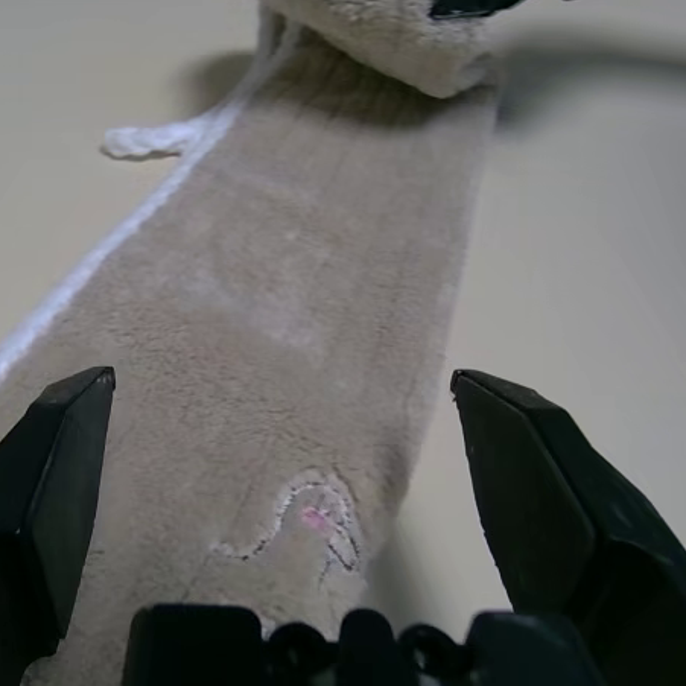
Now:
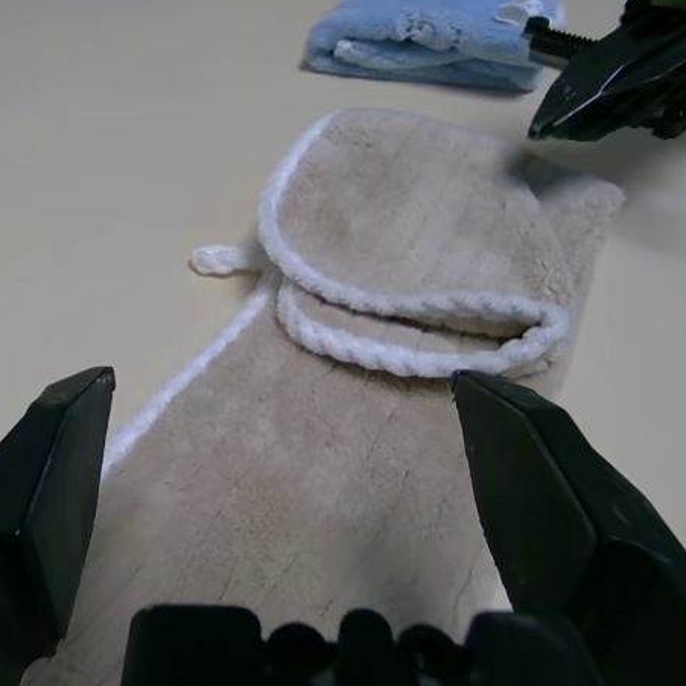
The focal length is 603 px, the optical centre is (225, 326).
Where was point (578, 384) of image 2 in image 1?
[487, 229]
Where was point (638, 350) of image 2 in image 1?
[533, 202]
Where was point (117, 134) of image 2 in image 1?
[10, 31]
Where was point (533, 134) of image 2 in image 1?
[436, 5]
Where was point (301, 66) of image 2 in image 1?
out of view
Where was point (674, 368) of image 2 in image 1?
[564, 214]
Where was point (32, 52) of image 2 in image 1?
out of view
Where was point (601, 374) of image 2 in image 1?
[505, 221]
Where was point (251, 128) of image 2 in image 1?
[154, 26]
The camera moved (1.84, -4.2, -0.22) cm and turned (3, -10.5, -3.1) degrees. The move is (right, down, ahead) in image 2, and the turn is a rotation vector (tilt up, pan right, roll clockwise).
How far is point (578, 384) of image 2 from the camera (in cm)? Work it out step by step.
Match in image 1: (487, 229)
Lens distortion: small
Without the rotation = (487, 229) rotated by (-3, 10.5, 3.1) degrees = (634, 272)
Disparity in y = 272 - 384 = -112 px
Pixels from centre = 272 - 326 = -54 px
Depth = (focal length · move down - pixels from centre · move ahead) / disparity = (603 · (-4.2) - (-54) · (-0.22)) / (-112) = (-2532.6 - 11.88) / (-112) = -2544.48 / (-112) = 22.7 cm
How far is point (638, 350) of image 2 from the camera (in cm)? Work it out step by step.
Match in image 1: (533, 202)
Lens distortion: small
Without the rotation = (533, 202) rotated by (-3, 10.5, 3.1) degrees = (691, 243)
Disparity in y = 243 - 350 = -107 px
Pixels from centre = 243 - 326 = -83 px
Depth = (focal length · move down - pixels from centre · move ahead) / disparity = (603 · (-4.2) - (-83) · (-0.22)) / (-107) = (-2532.6 - 18.26) / (-107) = -2550.86 / (-107) = 23.8 cm
